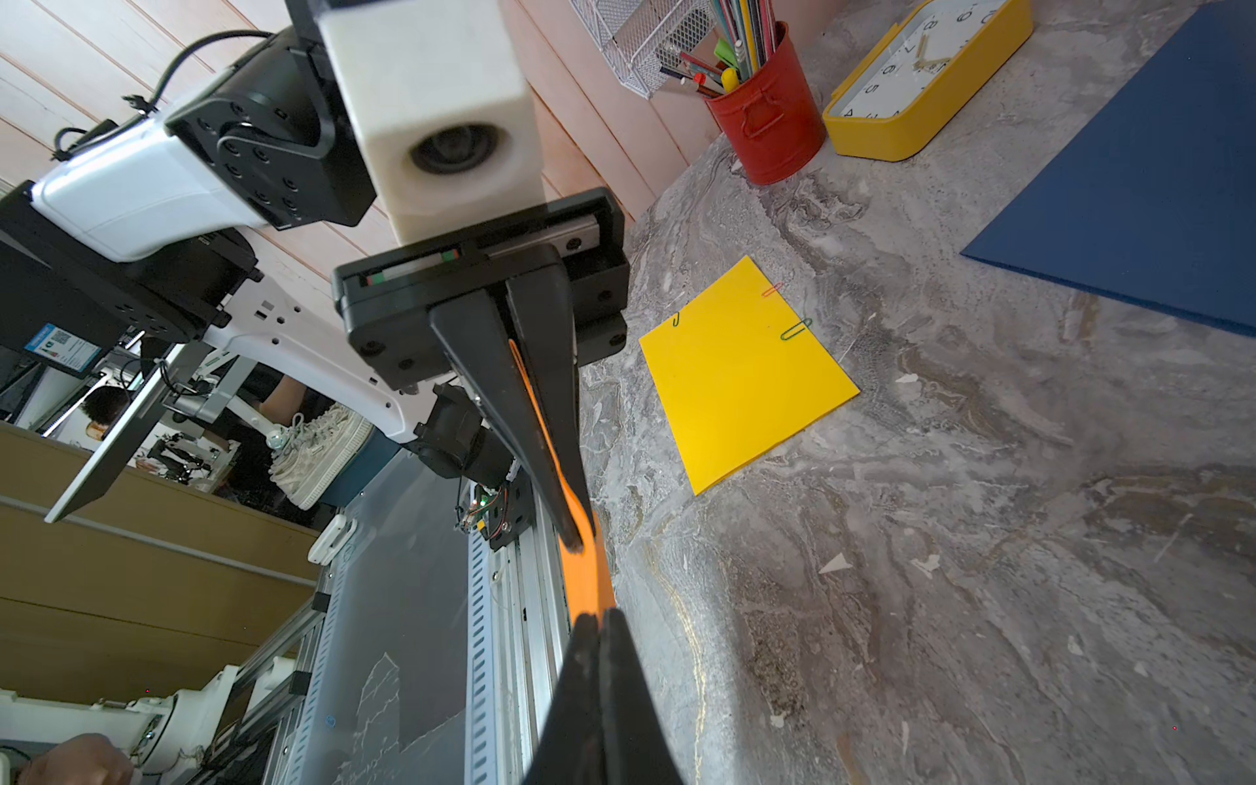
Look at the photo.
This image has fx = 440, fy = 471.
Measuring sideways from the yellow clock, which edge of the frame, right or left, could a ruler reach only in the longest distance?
left
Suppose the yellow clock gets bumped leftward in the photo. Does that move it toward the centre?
yes
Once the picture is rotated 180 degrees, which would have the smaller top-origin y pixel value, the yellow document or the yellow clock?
the yellow document
